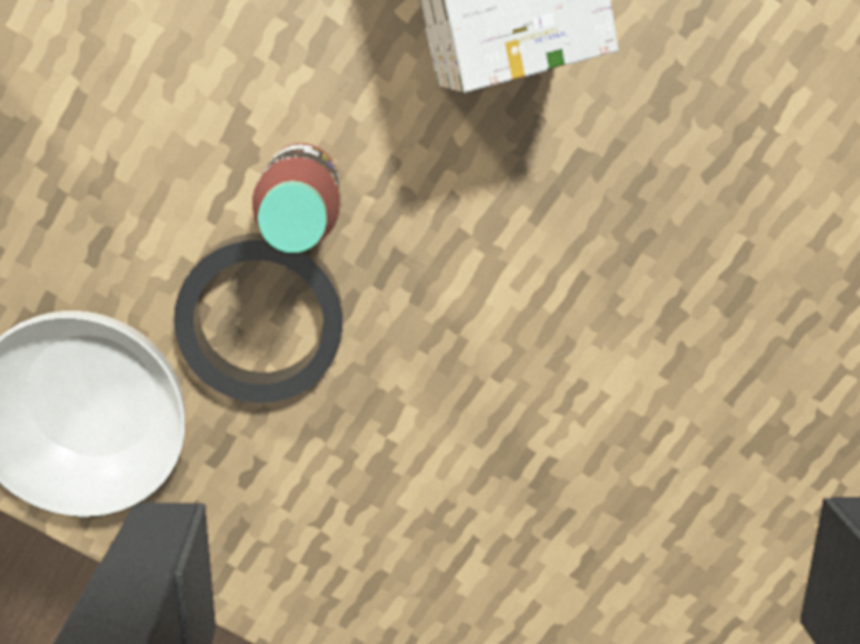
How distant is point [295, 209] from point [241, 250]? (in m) 0.125
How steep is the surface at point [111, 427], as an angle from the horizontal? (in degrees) 0
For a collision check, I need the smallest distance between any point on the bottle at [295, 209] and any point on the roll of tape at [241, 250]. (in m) 0.013
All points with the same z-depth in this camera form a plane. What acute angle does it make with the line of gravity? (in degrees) 73
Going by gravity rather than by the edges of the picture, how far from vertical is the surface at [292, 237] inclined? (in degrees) 90
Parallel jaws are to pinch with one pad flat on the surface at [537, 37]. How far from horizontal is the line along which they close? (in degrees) 90
